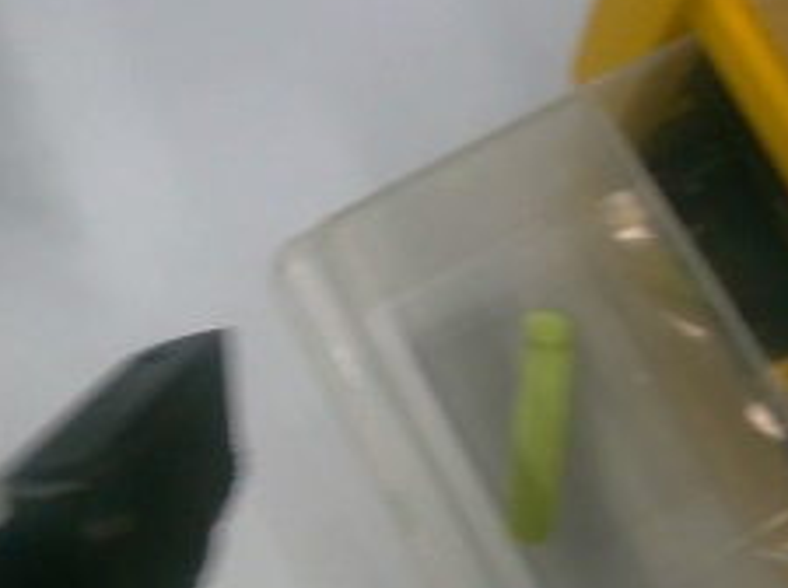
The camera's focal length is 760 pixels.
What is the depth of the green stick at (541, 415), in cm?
21.7
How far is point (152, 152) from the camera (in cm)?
26.5
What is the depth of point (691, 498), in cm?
24.3
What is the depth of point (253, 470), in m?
0.243
